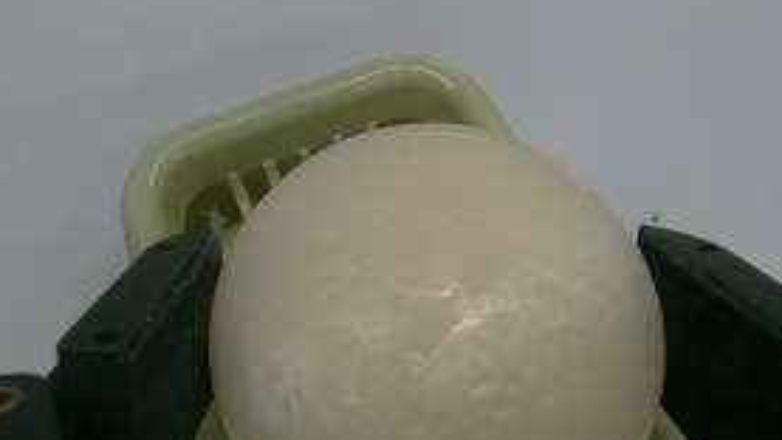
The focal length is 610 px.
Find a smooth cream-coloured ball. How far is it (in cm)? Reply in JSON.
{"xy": [438, 337], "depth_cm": 7.3}
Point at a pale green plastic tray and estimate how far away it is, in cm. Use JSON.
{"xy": [210, 167], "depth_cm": 13.7}
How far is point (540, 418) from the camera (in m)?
0.07
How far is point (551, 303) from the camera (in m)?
0.08
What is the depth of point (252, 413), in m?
0.07
